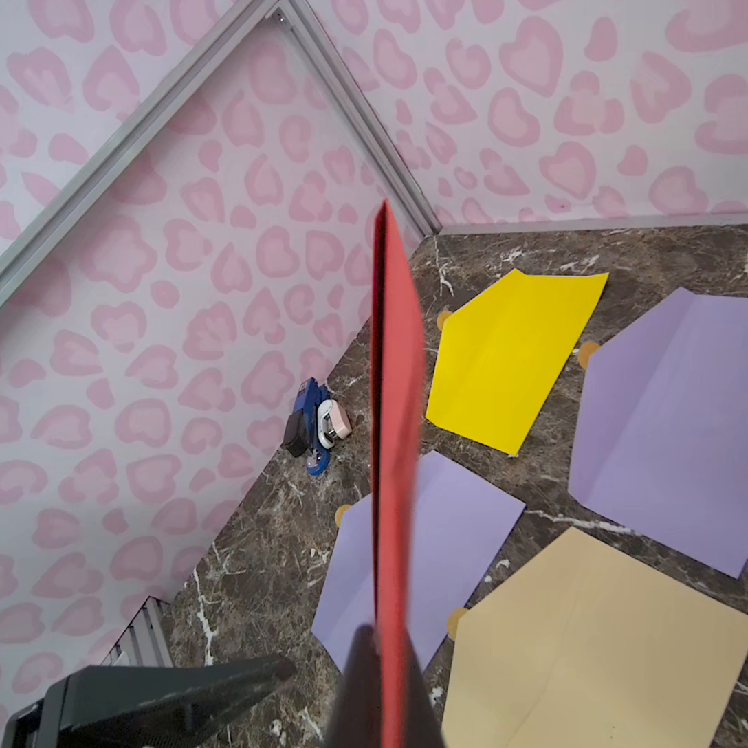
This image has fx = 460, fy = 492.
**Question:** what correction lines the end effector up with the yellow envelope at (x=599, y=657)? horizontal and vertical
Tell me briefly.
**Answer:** 15.6 centimetres right and 21.7 centimetres down.

